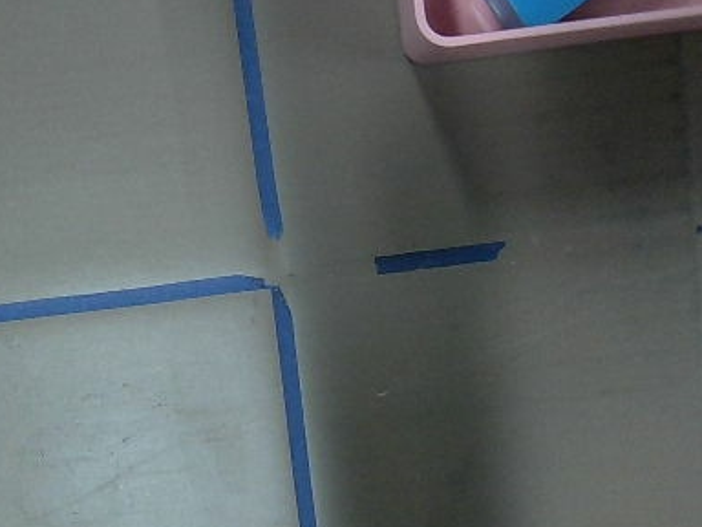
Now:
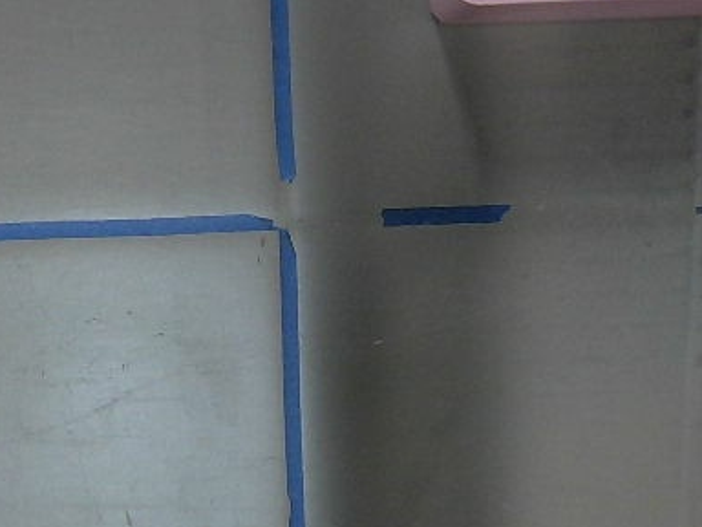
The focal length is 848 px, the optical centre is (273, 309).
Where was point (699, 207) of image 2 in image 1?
[699, 227]
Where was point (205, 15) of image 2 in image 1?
[176, 78]
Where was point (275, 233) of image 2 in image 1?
[267, 291]
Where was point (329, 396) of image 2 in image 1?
[338, 453]
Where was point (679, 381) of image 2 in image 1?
[698, 407]
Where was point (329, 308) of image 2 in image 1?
[329, 363]
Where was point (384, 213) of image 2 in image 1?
[377, 261]
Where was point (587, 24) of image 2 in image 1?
[565, 52]
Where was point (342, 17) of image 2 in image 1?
[315, 68]
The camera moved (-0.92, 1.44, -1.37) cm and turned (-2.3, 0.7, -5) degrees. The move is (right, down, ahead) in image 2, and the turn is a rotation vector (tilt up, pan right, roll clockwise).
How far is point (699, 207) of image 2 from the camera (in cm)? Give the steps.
Match in image 1: (699, 227)
Lens distortion: small
Corrected for the turn = (699, 227) rotated by (2.3, -0.7, 5) degrees = (695, 230)
Parallax in y = 230 − 207 = 23 px
Pixels from centre = 230 − 309 = -79 px
Depth = (focal length × move down − pixels from centre × move ahead) ÷ parallax = (848 × 1.44 − (-79) × (-1.37)) ÷ 23 = (1221.12 − 108.23) ÷ 23 = 1112.89 ÷ 23 = 48.4 cm
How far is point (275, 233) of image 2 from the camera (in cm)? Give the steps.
Match in image 1: (267, 291)
Lens distortion: small
Corrected for the turn = (267, 291) rotated by (2.3, -0.7, 5) degrees = (260, 256)
Parallax in y = 256 − 233 = 23 px
Pixels from centre = 256 − 309 = -53 px
Depth = (focal length × move down − pixels from centre × move ahead) ÷ parallax = (848 × 1.44 − (-53) × (-1.37)) ÷ 23 = (1221.12 − 72.61) ÷ 23 = 1148.51 ÷ 23 = 49.9 cm
